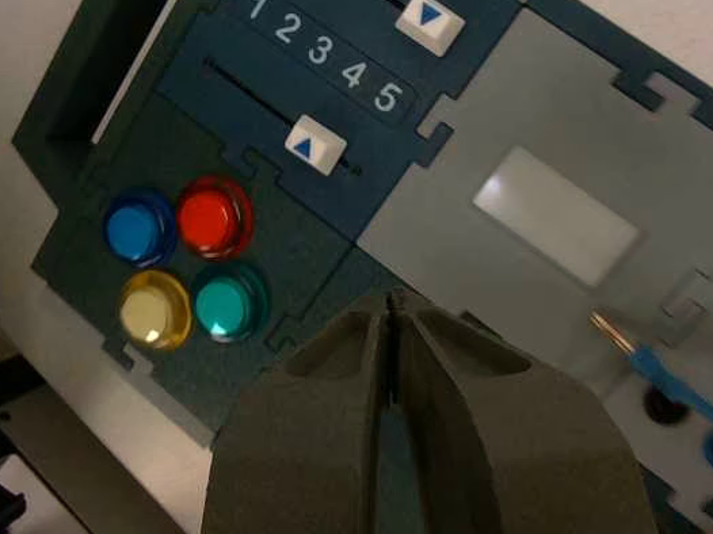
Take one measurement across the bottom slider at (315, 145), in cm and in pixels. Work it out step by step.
Physical span ≈ 2.0 cm
Edge pixels: (291, 129), (338, 160)
Span in the image = √((338 - 291)² + (160 - 129)²) = 56 px
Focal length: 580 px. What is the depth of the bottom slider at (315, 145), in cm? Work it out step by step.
Depth = focal length × physical span / span in the image = 580 × 2.0 / 56 = 20.7 cm
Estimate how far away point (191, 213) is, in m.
0.216
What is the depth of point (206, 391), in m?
0.233
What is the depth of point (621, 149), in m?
0.185
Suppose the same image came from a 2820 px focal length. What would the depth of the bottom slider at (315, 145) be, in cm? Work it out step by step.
Depth = focal length × physical span / span in the image = 2820 × 2.0 / 56 = 100.7 cm
